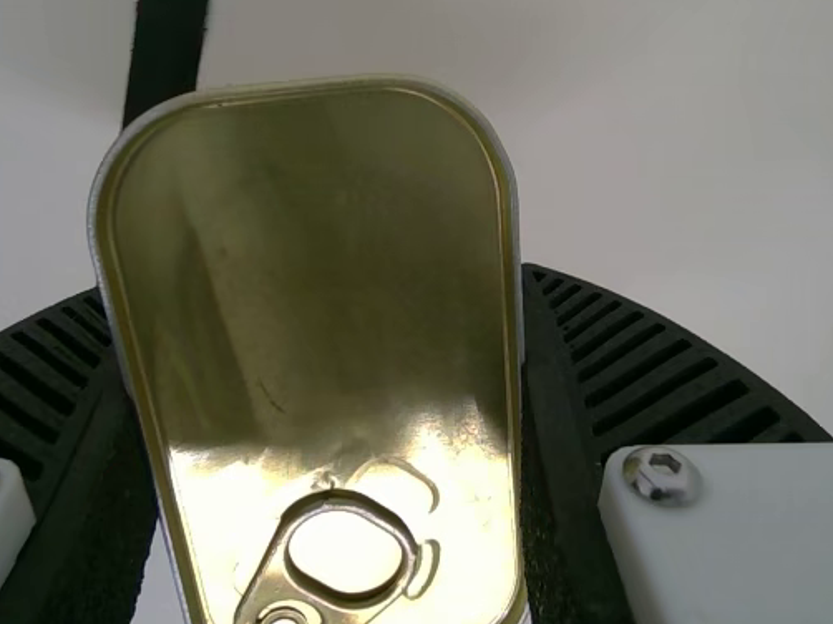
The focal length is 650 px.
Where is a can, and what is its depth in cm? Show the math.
Position in the image: (304, 241)
Endpoints: (123, 370), (520, 354)
Apparent size = sqrt((520 - 123)^2 + (370 - 354)^2) = 397 px
Physical size ≈ 5.5 cm
Distance = focal length * physical size / apparent size = 650 * 5.5 / 397 = 9.0 cm
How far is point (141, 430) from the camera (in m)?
0.09
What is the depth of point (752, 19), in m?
0.20
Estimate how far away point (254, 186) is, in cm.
8.7
